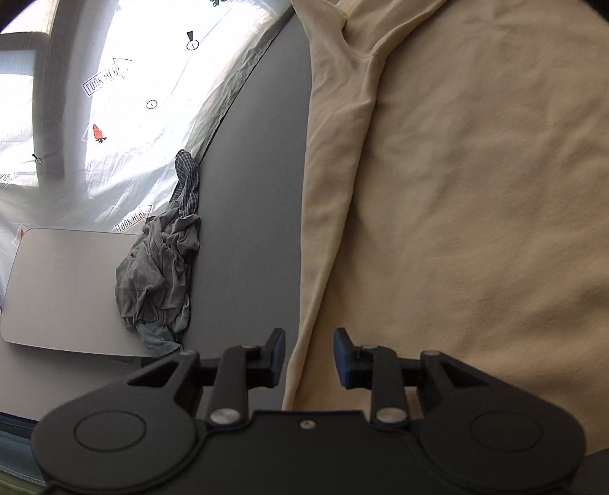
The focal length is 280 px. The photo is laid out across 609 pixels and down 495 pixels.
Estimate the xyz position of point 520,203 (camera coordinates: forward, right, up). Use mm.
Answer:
(108, 102, 30)

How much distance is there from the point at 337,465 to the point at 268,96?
0.470 m

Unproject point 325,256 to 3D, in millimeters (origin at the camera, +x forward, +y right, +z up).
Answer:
(190, 9, 6)

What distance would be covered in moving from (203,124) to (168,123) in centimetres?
9.7

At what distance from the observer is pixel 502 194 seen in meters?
0.117

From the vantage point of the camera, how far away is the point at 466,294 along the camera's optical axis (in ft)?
0.407

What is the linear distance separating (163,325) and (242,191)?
1.314 feet

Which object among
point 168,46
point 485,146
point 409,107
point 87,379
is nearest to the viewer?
point 485,146

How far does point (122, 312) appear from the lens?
593mm

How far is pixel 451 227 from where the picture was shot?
5.38 inches

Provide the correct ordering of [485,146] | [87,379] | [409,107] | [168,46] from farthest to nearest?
[87,379], [168,46], [409,107], [485,146]

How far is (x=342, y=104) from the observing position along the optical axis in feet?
0.692

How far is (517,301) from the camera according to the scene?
0.103 metres

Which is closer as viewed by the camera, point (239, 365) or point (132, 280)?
point (239, 365)

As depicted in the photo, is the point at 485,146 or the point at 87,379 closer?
the point at 485,146

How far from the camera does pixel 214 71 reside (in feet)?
1.696

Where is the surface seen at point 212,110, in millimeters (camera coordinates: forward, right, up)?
(607, -248, 386)

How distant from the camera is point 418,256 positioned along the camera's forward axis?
0.151 m

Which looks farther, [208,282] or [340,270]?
[208,282]

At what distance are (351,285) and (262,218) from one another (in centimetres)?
17.8

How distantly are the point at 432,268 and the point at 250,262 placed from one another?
0.794 feet

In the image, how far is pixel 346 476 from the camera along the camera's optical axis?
40mm

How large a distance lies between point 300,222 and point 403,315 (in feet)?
0.477
